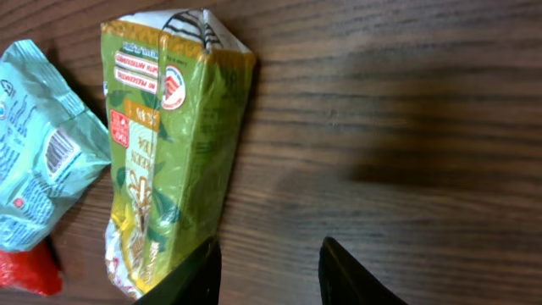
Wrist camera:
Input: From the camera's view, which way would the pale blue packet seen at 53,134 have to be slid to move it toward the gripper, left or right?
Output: right
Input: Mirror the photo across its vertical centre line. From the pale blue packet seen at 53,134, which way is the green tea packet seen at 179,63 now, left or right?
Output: left
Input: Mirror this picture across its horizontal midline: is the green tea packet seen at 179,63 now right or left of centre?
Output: left
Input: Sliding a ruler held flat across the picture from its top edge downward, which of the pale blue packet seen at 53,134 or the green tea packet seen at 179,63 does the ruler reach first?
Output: the green tea packet
